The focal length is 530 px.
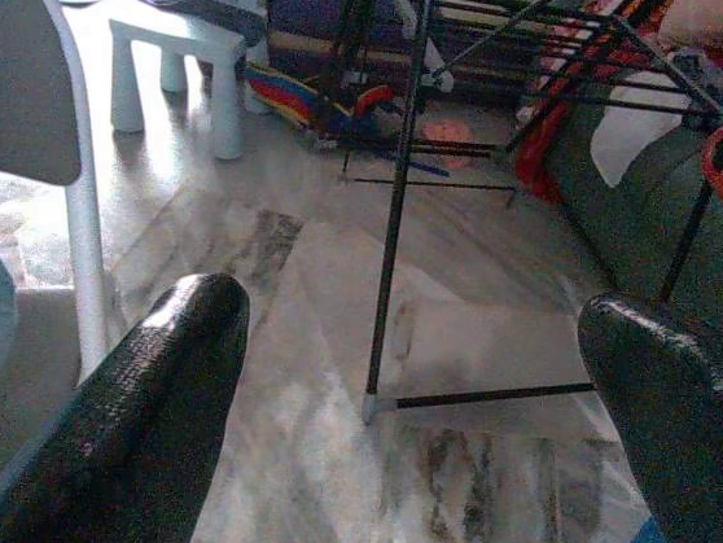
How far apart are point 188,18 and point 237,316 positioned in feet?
3.970

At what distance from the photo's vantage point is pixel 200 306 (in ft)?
0.284

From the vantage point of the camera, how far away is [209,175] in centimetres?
121.7

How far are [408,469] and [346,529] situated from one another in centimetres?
14.1

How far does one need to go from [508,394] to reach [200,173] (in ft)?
2.693

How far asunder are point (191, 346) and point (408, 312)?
1.013m

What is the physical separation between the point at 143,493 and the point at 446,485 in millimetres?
881

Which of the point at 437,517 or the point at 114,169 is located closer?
the point at 437,517

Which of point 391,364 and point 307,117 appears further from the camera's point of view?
point 307,117

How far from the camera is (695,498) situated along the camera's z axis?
67mm

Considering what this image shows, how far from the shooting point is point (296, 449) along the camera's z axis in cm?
84.7

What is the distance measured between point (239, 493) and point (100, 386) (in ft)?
2.609

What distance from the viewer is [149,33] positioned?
1.068 meters

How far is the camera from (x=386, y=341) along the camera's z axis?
1023mm

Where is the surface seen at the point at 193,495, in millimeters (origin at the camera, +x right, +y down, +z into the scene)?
(-24, 33, 78)

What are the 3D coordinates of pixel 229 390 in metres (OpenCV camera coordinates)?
(-0.023, 0.021, 0.096)

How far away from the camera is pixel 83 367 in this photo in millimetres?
461

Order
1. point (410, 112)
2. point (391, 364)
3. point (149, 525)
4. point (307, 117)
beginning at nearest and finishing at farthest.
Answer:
point (149, 525)
point (410, 112)
point (391, 364)
point (307, 117)

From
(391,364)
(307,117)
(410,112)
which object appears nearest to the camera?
(410,112)

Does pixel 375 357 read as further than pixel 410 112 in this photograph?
Yes

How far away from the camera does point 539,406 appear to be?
3.295ft

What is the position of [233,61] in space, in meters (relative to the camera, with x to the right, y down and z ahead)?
(-0.267, -0.440, 1.118)

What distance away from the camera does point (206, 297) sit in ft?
0.294
